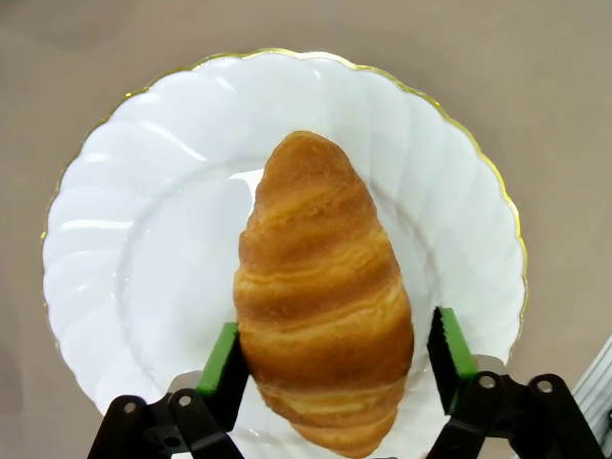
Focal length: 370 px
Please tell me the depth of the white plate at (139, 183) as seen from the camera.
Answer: 136 millimeters
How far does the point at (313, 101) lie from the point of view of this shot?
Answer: 128 millimeters
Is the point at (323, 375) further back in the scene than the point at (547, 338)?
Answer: no
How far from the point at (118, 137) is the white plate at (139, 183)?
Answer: 20 millimeters
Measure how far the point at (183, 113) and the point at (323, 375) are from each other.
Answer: 105 millimeters
